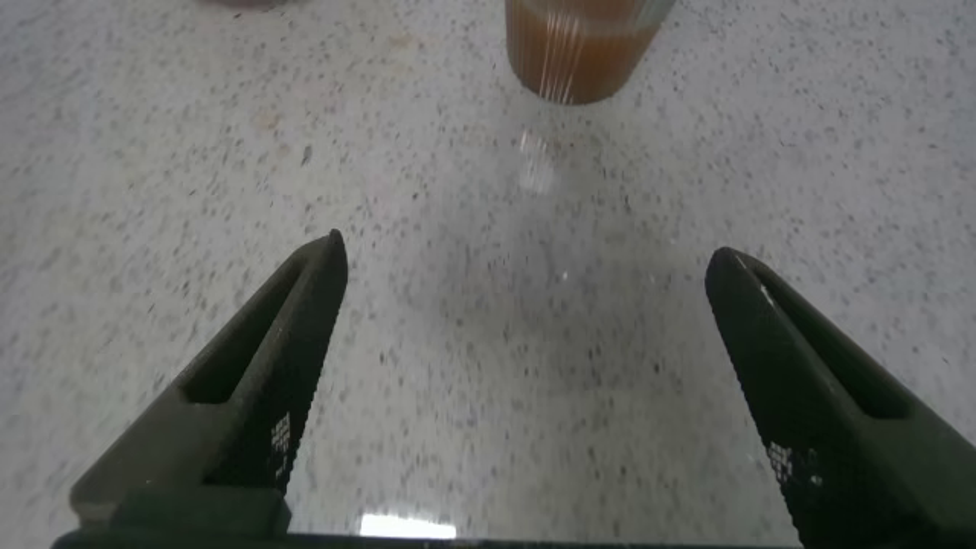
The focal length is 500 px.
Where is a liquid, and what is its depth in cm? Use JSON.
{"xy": [577, 43], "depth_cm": 20.6}
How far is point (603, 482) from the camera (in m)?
0.22
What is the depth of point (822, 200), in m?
0.25
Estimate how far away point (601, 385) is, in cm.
22.8
